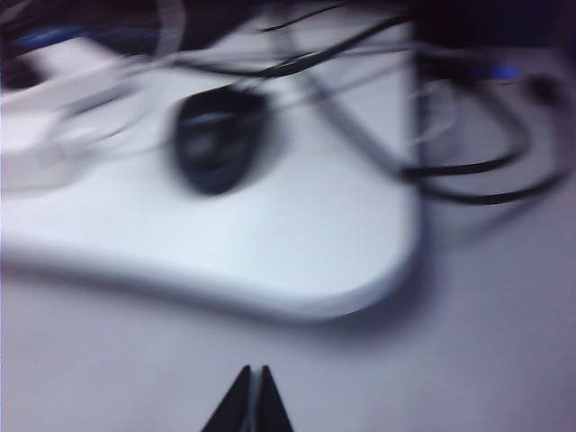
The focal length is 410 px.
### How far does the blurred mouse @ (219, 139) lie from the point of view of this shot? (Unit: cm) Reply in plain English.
The camera is separated from the blurred mouse @ (219, 139) by 23.4 centimeters.

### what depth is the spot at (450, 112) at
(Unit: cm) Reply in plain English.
In camera coordinates, the spot at (450, 112) has a depth of 41.1 centimeters.

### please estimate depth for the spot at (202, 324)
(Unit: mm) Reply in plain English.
Looking through the camera, the spot at (202, 324) is about 236 millimeters away.

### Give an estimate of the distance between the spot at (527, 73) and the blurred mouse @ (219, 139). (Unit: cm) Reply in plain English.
A string stretched from the spot at (527, 73) to the blurred mouse @ (219, 139) would measure 41.1 centimeters.

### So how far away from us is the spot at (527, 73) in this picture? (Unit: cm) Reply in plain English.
The depth of the spot at (527, 73) is 47.4 centimeters.

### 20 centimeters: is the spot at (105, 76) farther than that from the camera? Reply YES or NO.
YES

